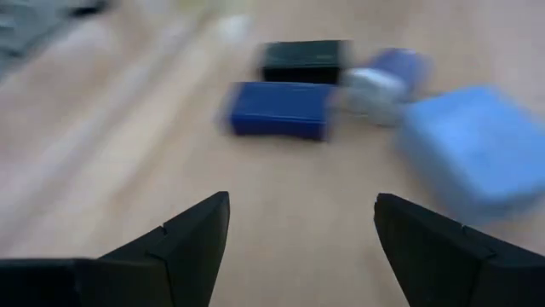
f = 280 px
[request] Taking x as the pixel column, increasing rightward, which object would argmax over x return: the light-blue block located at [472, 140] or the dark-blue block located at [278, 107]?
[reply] the light-blue block
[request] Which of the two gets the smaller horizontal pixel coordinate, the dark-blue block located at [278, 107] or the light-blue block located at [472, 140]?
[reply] the dark-blue block
